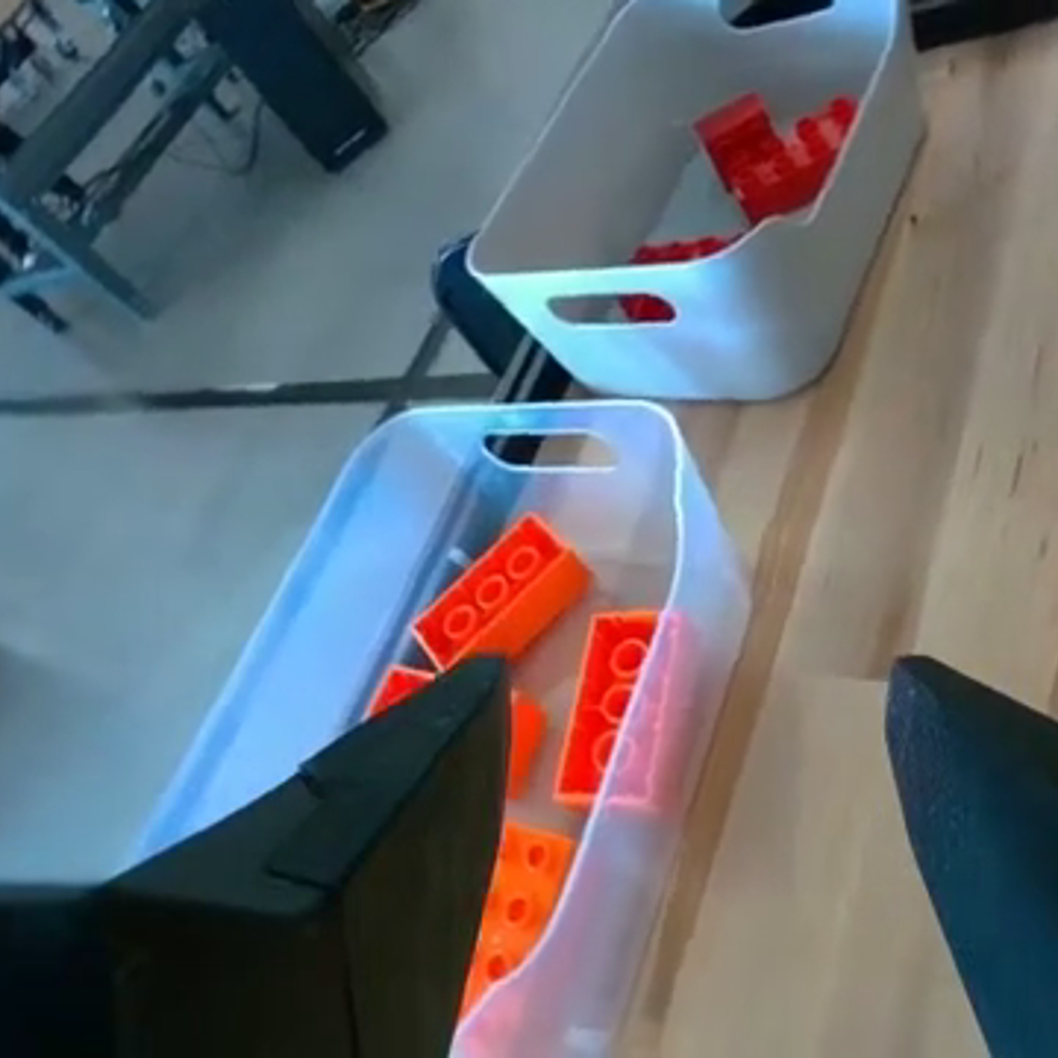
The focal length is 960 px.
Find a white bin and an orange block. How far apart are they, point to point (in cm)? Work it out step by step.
White bin: at (612, 189), depth ~ 45.2 cm
Orange block: at (521, 586), depth ~ 35.6 cm
Offset in the image plane ~ 18.6 cm
Depth offset = 45.2 - 35.6 = 9.6 cm
Distance = sqrt(offset in the image plane**2 + depth offset**2) = sqrt(18.6**2 + 9.6**2) = 20.9 cm
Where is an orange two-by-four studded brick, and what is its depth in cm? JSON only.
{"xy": [536, 850], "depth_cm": 28.8}
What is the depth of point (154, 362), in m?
2.784
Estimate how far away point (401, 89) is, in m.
3.160
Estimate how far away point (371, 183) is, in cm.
282.0
